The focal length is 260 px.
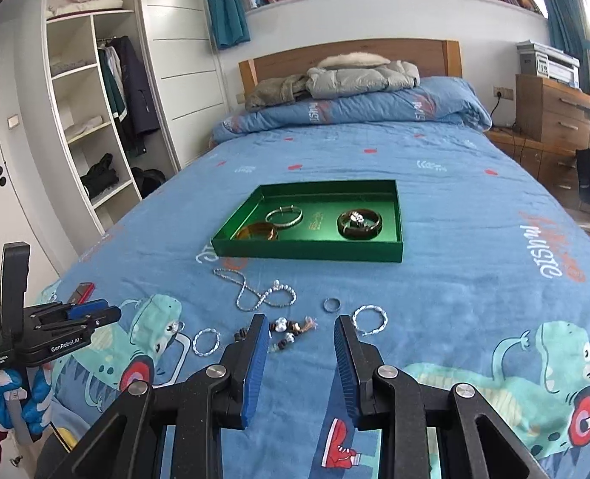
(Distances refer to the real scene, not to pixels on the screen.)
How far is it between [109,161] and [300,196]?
1318mm

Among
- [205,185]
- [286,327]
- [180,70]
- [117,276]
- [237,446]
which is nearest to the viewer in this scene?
[237,446]

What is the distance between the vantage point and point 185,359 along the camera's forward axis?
0.919 ft

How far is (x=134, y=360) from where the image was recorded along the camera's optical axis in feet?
0.953

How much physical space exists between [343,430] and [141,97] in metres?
1.718

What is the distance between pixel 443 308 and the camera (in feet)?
0.858

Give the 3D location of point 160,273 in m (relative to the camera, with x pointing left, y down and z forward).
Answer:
(0.247, 0.060, 0.434)

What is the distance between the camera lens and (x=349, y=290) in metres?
0.316

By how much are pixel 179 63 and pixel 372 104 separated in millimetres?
1305

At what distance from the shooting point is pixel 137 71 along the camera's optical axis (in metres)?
1.117

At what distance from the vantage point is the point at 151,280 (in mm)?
422

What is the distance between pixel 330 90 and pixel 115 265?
1.218 m

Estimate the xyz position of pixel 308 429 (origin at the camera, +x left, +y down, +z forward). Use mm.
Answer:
(-11, 169, 189)

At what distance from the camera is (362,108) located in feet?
3.859

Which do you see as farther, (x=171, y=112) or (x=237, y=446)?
(x=171, y=112)

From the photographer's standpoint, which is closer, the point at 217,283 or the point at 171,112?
the point at 217,283

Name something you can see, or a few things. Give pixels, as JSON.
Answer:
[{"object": "beaded bracelet", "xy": [290, 331]}, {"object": "wardrobe", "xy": [82, 134]}]

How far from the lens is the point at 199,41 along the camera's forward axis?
147.7cm
